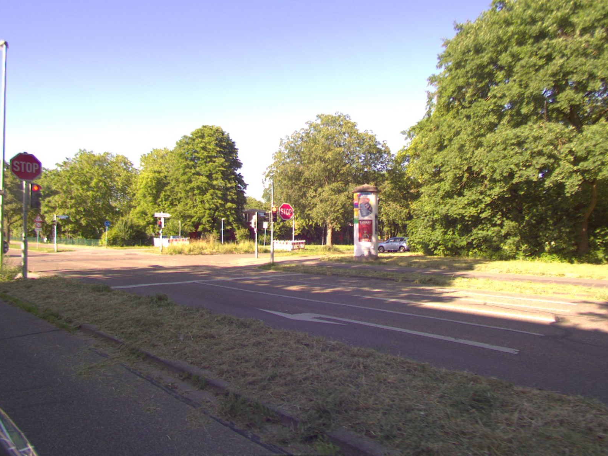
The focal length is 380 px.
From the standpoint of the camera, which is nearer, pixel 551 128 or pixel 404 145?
pixel 551 128

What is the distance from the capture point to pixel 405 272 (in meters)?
16.0

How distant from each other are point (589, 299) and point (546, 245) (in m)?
10.9

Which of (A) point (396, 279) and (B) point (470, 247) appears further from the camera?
(B) point (470, 247)

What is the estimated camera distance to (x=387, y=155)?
96.9 ft

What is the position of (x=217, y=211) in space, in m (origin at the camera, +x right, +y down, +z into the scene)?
(-12.60, -2.30, 54.52)

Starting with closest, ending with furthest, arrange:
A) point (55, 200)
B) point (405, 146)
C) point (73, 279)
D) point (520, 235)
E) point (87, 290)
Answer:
point (87, 290), point (73, 279), point (520, 235), point (405, 146), point (55, 200)

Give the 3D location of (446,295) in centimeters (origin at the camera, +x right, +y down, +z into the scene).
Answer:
(378, 173, 1017)

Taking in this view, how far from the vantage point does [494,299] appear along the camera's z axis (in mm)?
9640

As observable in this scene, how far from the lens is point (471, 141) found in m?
18.2

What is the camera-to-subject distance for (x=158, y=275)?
14533mm

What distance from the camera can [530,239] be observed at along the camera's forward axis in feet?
67.0

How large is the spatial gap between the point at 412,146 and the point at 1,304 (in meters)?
29.2

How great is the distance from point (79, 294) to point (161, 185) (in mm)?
52066

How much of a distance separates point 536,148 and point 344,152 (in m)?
14.6

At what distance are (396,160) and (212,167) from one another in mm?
29871

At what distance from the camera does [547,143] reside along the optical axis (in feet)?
46.1

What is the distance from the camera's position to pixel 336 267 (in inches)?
723

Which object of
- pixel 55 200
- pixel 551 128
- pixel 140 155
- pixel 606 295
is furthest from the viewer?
pixel 140 155

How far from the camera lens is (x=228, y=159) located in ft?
192

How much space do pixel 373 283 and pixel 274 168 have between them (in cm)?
1818

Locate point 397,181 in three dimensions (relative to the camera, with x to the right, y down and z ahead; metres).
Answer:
(8.88, -4.28, 36.18)

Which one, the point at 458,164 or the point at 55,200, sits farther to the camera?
the point at 55,200
